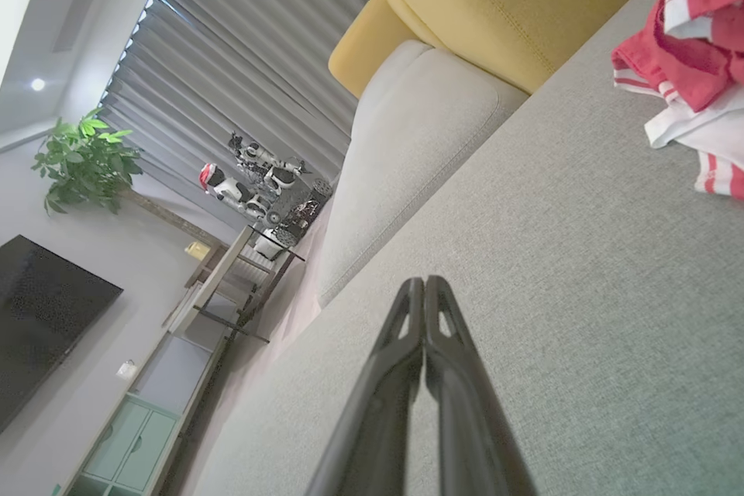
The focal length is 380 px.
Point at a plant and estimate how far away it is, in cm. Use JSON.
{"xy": [84, 162], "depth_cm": 282.3}
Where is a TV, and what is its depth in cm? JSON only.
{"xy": [1, 336], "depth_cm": 200.1}
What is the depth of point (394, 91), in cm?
135.4
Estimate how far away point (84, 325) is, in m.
2.344
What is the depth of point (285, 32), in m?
3.257
